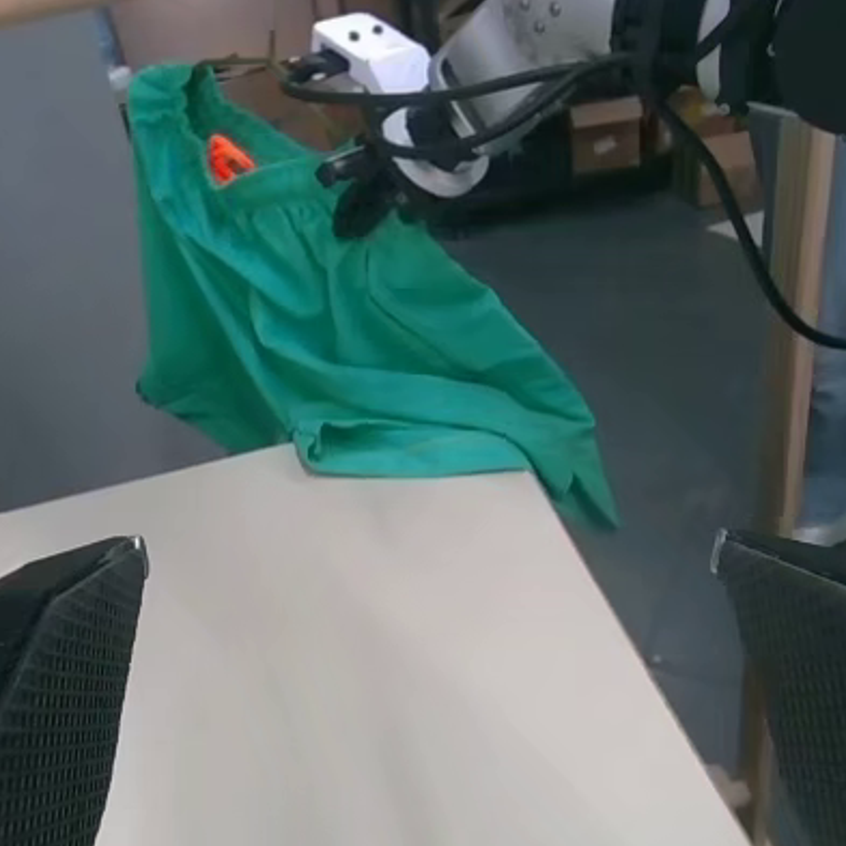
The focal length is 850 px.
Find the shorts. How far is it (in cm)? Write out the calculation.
Pixel: (321, 332)
Edge pixels: (137, 206), (619, 519)
Size in pixels = sqrt((619 - 137)**2 + (519 - 206)**2) = 575 px
Real size ~ 40.2 cm
Distance = focal length * real size / size in pixels = 850 * 40.2 / 575 = 59.4 cm
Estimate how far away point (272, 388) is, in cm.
60.5
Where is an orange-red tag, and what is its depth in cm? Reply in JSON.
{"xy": [224, 156], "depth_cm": 55.9}
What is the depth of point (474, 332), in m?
0.55
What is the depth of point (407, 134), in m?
0.41
